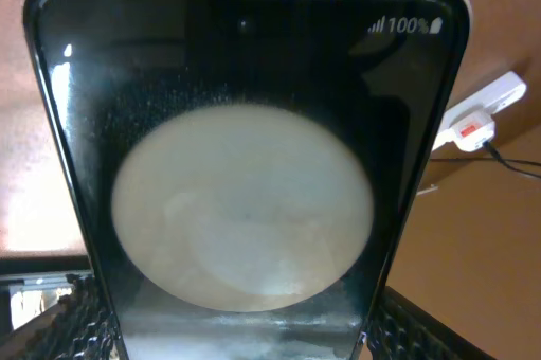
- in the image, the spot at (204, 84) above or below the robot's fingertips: Above.
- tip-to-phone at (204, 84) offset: Left by 1 cm; up by 6 cm; back by 1 cm.
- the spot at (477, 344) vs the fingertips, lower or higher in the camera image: Lower.
